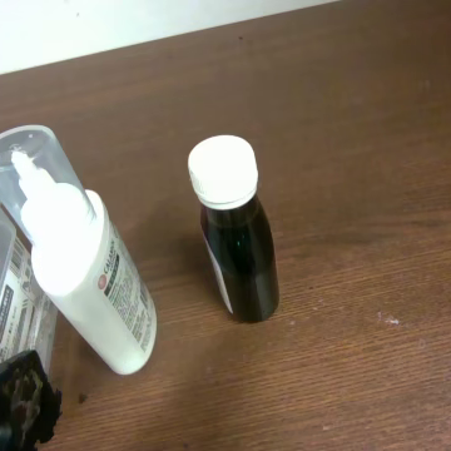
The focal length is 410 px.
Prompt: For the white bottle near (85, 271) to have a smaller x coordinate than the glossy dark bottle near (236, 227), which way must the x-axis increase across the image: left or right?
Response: Right.

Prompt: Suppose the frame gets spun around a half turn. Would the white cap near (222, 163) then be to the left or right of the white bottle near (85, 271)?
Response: Left.

